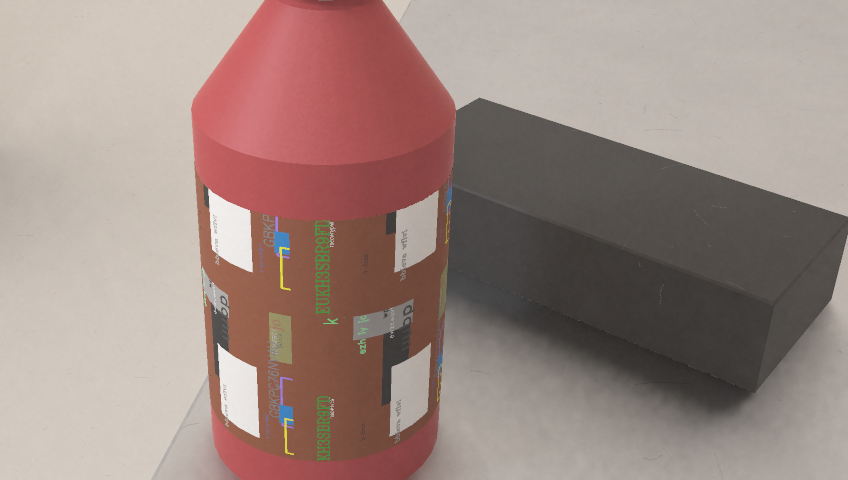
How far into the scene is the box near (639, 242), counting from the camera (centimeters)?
40.2 centimetres
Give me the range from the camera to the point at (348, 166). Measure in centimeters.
28.7 centimetres
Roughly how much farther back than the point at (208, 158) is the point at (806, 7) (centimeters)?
41.7 centimetres
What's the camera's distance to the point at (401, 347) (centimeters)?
32.3 centimetres
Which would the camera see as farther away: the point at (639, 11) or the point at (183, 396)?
the point at (183, 396)
